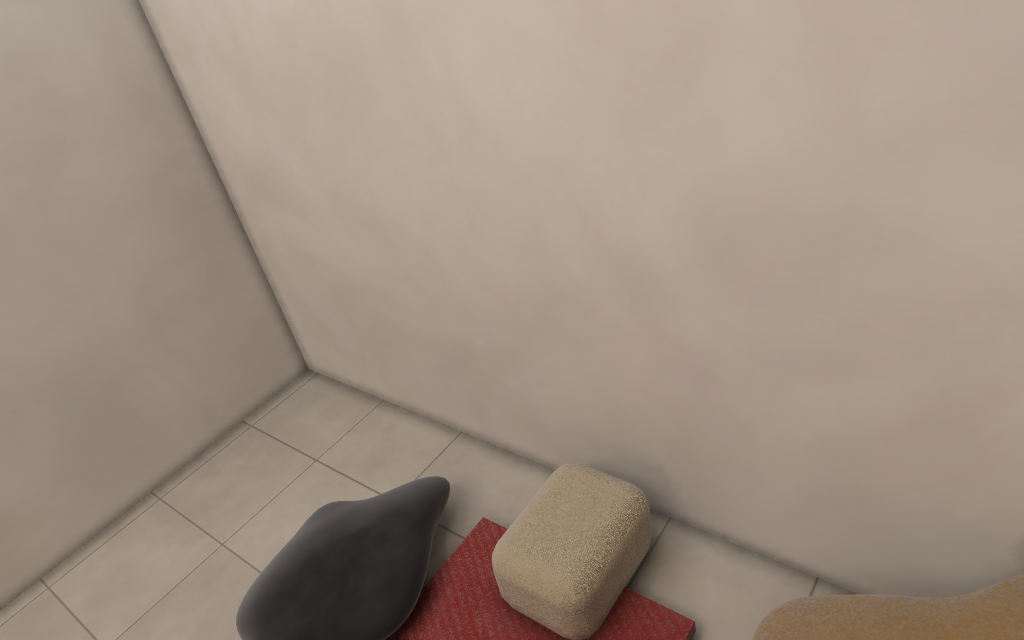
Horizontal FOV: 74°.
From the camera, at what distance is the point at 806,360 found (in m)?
1.031

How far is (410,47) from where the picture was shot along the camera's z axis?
1150 mm

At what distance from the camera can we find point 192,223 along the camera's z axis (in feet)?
5.826

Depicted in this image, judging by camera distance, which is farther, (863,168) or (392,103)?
(392,103)

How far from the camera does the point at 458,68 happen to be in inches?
43.83

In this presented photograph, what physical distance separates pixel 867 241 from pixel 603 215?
0.391 m

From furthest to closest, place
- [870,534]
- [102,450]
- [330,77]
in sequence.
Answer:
[102,450], [330,77], [870,534]

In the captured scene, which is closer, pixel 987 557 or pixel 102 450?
pixel 987 557

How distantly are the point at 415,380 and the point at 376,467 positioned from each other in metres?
0.243

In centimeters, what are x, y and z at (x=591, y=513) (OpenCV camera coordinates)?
(15.0, 36.6, 129.2)

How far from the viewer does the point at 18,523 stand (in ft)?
5.245

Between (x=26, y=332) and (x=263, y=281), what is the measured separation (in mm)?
598

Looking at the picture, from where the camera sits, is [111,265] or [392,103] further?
[111,265]

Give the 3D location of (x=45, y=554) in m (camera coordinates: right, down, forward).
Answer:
(-1.135, 0.570, 1.662)

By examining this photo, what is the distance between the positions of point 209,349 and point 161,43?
0.785 meters

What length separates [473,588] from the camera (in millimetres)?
1376

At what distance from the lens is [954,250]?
0.816 m

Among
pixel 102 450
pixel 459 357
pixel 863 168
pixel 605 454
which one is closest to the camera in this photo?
pixel 863 168

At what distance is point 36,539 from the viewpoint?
5.374ft

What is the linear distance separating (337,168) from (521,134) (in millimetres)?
531

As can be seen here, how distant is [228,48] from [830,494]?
1473 millimetres

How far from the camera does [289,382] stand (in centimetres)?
213.1

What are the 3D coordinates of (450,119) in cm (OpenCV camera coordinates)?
(-10.7, -34.9, 118.9)
